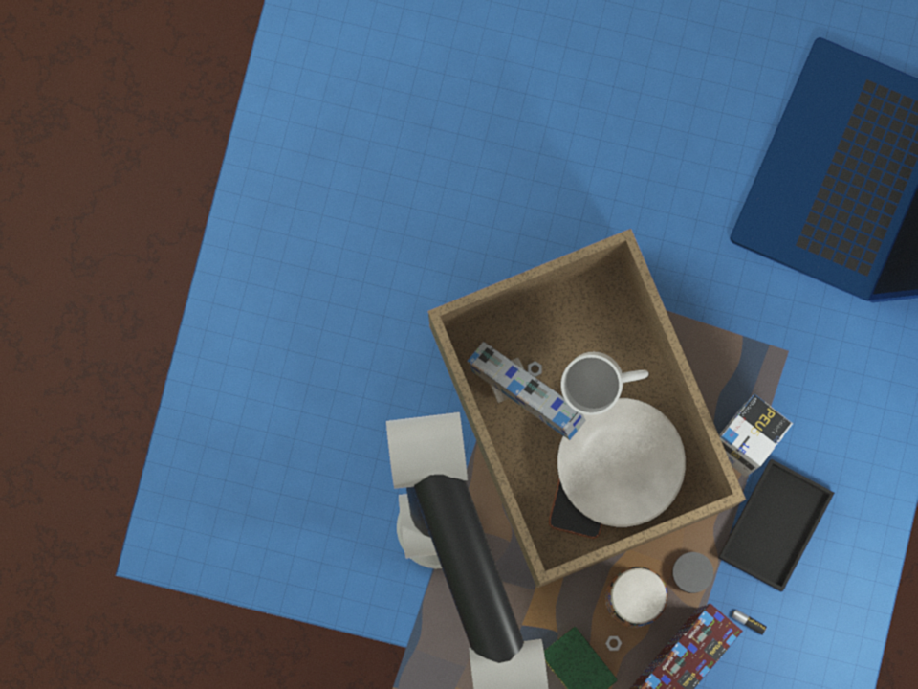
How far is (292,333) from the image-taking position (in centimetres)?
393.1

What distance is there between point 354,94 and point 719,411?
0.693 metres

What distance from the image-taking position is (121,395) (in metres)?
4.776

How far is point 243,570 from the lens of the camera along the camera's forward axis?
388.9cm

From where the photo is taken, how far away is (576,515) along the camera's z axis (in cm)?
388.5

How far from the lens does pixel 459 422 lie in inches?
136.87

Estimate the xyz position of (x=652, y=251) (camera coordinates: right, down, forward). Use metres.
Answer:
(0.277, -0.133, 3.943)

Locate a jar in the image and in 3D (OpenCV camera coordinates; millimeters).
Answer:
[636, 597], at (241, 344, 3757)

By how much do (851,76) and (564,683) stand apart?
3.150 ft

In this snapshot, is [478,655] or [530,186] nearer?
[478,655]

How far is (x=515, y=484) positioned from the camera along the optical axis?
3.899 metres

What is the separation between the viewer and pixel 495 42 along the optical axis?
3.982 m

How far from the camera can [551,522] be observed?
388.4 centimetres

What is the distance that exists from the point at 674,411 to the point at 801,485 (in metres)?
0.208

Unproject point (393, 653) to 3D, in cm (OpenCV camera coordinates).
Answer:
(-11.2, 52.7, 472.0)

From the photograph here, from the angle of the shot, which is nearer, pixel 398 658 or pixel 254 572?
pixel 254 572

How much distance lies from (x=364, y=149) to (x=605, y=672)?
819mm

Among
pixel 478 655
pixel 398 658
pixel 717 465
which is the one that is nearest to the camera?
pixel 478 655

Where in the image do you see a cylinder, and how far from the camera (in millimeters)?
(692, 572), 3861 millimeters
